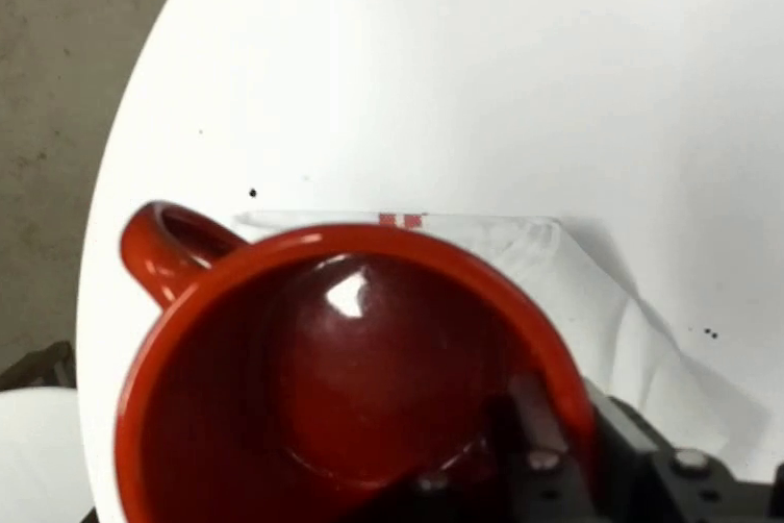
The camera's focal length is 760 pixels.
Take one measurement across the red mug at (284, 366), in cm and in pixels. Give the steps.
Real size ≈ 8.4 cm
Endpoints: (117, 429), (511, 282)
Size in pixels = √((511 − 117)² + (429 − 282)²) = 421 px
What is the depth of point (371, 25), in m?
0.383
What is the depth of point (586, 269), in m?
0.362
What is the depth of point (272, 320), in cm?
20.4
